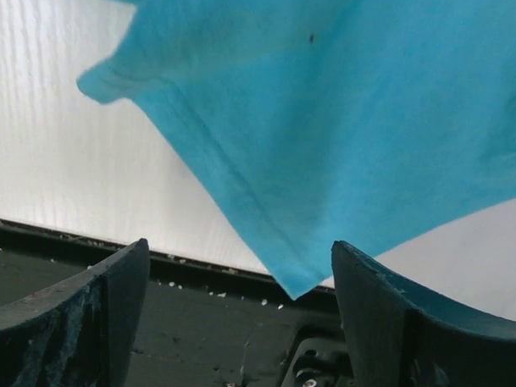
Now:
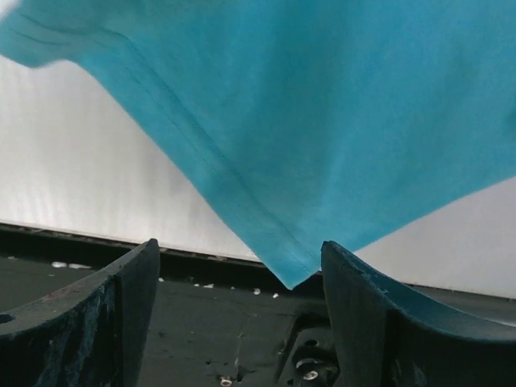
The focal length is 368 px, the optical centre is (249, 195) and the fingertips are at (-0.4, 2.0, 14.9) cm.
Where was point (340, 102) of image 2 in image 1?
[340, 140]
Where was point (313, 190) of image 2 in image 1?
[316, 212]
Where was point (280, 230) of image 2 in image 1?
[288, 245]
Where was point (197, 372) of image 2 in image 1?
[206, 377]
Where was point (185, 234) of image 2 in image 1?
[203, 246]
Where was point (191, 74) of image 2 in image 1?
[222, 113]
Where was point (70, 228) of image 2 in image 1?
[92, 233]
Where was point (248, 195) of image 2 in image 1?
[262, 213]
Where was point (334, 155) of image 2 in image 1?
[335, 182]
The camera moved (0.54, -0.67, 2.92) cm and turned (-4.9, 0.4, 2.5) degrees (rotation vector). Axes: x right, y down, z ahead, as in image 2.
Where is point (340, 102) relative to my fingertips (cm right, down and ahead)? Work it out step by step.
Same point in image 1: (340, 140)
Lens distortion: small
Without the rotation = (340, 140) rotated by (4.9, -0.4, -2.5) degrees = (336, 104)
Shift in x = 336 − 340 = -4 px, too small to triangulate
Estimated depth ≈ 13.6 cm
Right of the camera = (x − centre x) × depth ÷ focal length = (340 − 249) × 13.6 ÷ 368 = 3.4 cm
Down from the camera = (y − centre y) × depth ÷ focal length = (102 − 195) × 13.6 ÷ 368 = -3.4 cm
From the fingertips = (right, down, depth) − fingertips = (3.4, -3.4, 13.6) − (-0.4, 2.0, 14.9) = (3.8, -5.4, -1.3) cm
Between the fingers? no
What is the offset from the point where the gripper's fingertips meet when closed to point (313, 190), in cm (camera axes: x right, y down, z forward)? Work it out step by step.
Same point in image 1: (316, 212)
Lens distortion: small
Without the rotation = (316, 212) rotated by (4.9, -0.4, -2.5) degrees = (313, 178)
Shift in y = 178 − 190 = -12 px
Pixels from centre = 178 − 195 = -17 px
Depth = (focal length × move down − pixels from centre × move ahead) ÷ shift = (368 × (-0.67) − (-17) × 2.92) ÷ (-12) = (-246.56 − (-49.64)) ÷ (-12) = -196.92 ÷ (-12) = 16.4 cm
Right of the camera = (x − centre x) × depth ÷ focal length = (313 − 249) × 16.4 ÷ 368 = 2.9 cm
Down from the camera = (y − centre y) × depth ÷ focal length = (190 − 195) × 16.4 ÷ 368 = -0.2 cm
From the fingertips = (right, down, depth) − fingertips = (2.9, -0.2, 16.4) − (-0.4, 2.0, 14.9) = (3.3, -2.2, 1.5) cm
Between the fingers? no
